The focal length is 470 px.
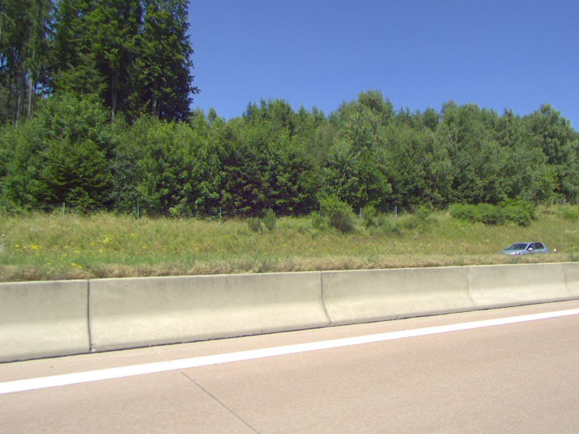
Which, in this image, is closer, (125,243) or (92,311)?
(92,311)

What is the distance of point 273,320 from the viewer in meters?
6.83

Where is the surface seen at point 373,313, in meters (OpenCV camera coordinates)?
(1.38, 1.54, 7.82)

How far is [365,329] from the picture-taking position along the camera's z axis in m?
6.92

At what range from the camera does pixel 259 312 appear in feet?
22.5

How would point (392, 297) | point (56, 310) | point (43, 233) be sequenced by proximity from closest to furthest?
point (56, 310) < point (392, 297) < point (43, 233)

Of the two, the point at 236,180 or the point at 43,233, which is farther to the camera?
the point at 236,180

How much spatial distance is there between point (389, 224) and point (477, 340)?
36.7 metres

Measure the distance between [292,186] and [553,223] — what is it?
3718cm

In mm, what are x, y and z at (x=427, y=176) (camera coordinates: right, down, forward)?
(17009, -4797, 59179)

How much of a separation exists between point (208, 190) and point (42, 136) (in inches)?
524

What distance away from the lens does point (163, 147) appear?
38556 mm

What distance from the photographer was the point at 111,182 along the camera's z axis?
3845cm

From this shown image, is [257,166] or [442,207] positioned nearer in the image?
[257,166]

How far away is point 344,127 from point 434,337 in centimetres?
4753

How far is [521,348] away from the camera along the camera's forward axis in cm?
607

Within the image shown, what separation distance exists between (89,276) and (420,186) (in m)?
56.4

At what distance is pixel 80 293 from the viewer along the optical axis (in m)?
5.56

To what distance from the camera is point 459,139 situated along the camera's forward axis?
71.2 m

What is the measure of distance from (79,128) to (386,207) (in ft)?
109

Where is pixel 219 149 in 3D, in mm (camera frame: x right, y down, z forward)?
(-6123, -5667, 40920)

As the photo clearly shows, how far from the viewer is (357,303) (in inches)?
307

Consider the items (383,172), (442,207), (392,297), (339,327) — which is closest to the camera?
(339,327)
